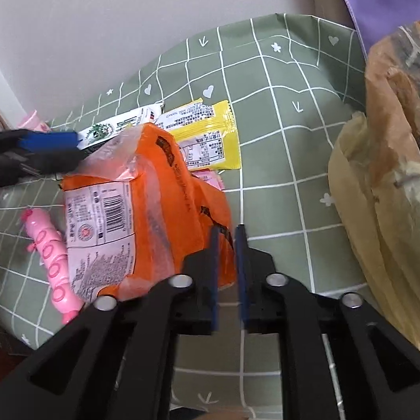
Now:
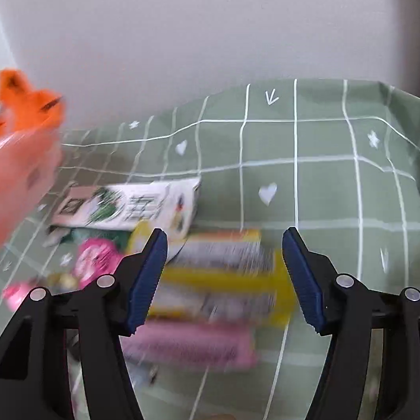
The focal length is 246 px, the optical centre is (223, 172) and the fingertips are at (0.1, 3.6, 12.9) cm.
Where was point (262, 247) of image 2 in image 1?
[204, 105]
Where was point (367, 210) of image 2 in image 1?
[275, 81]
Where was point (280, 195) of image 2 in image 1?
[216, 90]
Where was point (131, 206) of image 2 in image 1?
[119, 127]
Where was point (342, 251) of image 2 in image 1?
[262, 104]
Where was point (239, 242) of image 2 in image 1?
[189, 107]
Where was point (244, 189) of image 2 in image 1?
[193, 94]
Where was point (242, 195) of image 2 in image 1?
[192, 98]
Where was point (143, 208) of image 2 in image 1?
[127, 125]
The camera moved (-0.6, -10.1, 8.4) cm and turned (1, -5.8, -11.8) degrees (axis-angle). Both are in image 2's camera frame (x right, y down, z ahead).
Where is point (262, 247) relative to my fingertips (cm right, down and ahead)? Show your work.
Same point in image 1: (204, 105)
Lens distortion: small
Corrected for the turn = (204, 105) rotated by (-1, 5.8, 11.8) degrees = (242, 110)
Shift in y = 110 - 247 = -137 px
Pixels from centre = 110 - 172 = -62 px
Depth = (focal length * move down - pixels from centre * move ahead) / shift = (246 * (-10.1) - (-62) * 8.4) / (-137) = (-2484.6 - (-520.8)) / (-137) = -1963.8 / (-137) = 14.3 cm
Right of the camera ~ 2.3 cm
Down from the camera ~ 4.6 cm
Offset = (right, down, depth) - fingertips = (2.3, 4.6, 14.3) - (0.1, 3.6, 12.9) = (2.2, 1.0, 1.4) cm
Between the fingers? maybe
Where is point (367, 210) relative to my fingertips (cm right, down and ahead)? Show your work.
Same point in image 1: (275, 81)
Lens distortion: too large to triangulate
Depth by eye ~ 14.9 cm
Right of the camera ~ 10.1 cm
Down from the camera ~ 2.7 cm
Offset = (right, down, depth) - fingertips = (10.1, 2.7, 14.9) - (0.1, 3.6, 12.9) = (10.0, -0.9, 2.0) cm
Between the fingers? no
